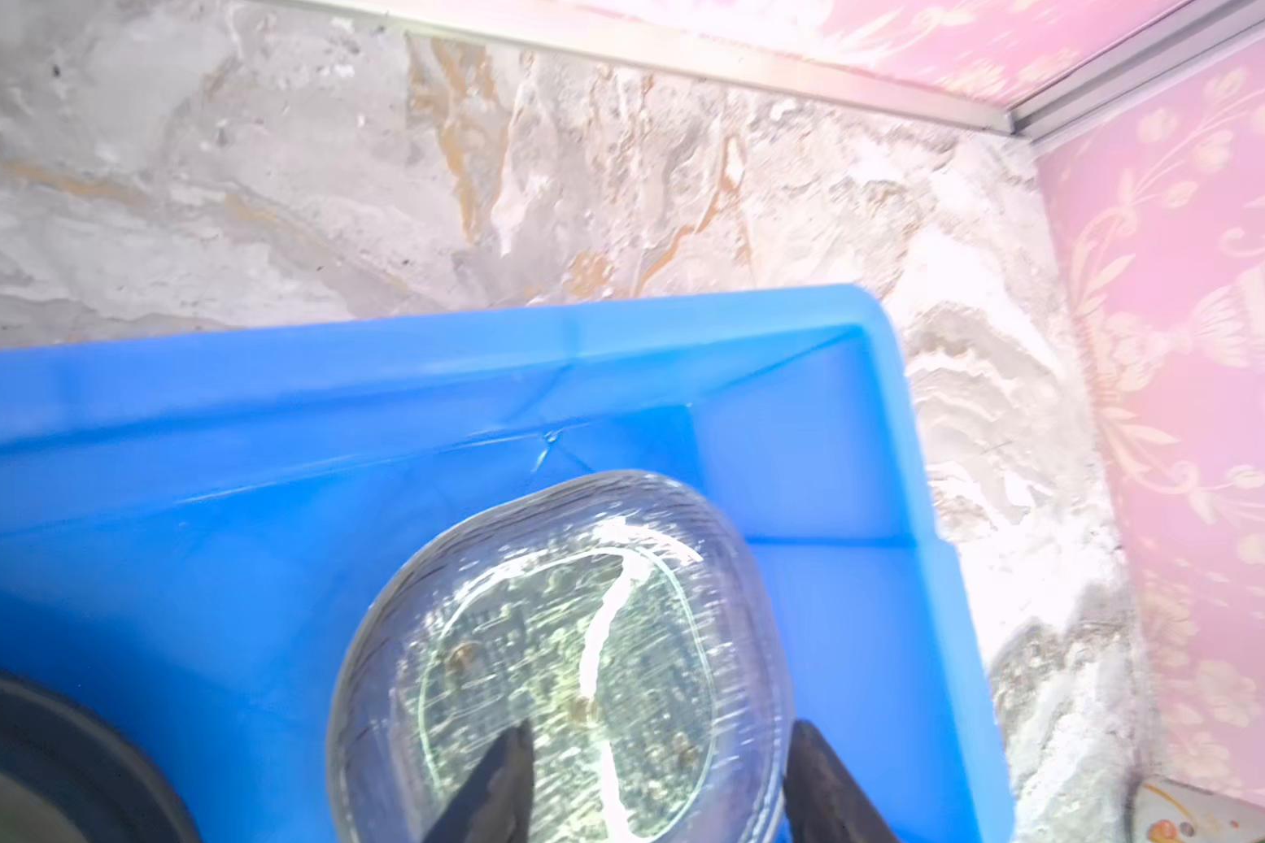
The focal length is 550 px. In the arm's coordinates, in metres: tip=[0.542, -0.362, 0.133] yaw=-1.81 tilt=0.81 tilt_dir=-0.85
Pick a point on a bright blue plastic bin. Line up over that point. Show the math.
Bright blue plastic bin: at (159, 510)
Where the gripper would land: (498, 656)
Gap right in the image: about -0.089 m
Gap up in the image: about 0.042 m
Image right, in the arm's axes = (cos(yaw), sin(yaw)) = (cos(-1.81), sin(-1.81)) = (-0.237, -0.972)
Image up, in the arm's axes = (-sin(yaw), cos(yaw)) = (0.972, -0.237)
Move = gap right * image right + gap up * image up = -0.089 * (-0.237, -0.972) + 0.042 * (0.972, -0.237) = (0.062, 0.077) m
New position = tip + move = (0.542, -0.362) + (0.062, 0.077) = (0.604, -0.285) m
Length of the move = sqrt(0.062^2 + 0.077^2) = 0.099 m
Lined up already (within 0.02 m)? 0.099 >= 0.02, so no
